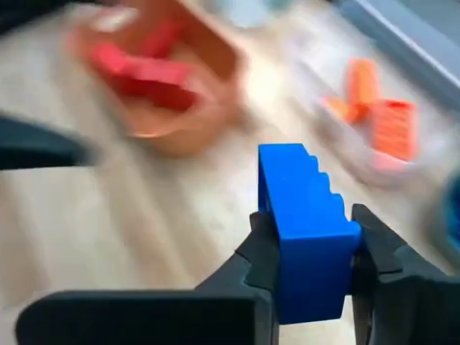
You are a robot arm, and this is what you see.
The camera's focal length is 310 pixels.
**Question:** Wiping the photo from its left edge toward its right edge, which gets reached sooner, the orange block at (394,126) or the red block at (164,37)?
**Answer:** the red block

**Question:** A crop window starts centred on the image; to move it farther from the orange block at (394,126), should it slide right or left?
**Answer:** left

